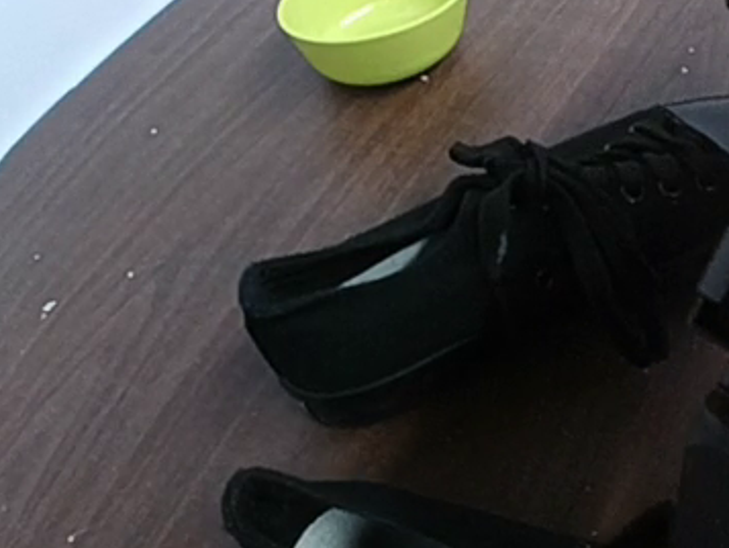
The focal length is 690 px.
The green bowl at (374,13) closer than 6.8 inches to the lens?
No.

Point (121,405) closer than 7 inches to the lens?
No.

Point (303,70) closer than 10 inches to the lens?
No.

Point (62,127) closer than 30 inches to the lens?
Yes.

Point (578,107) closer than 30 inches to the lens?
Yes.

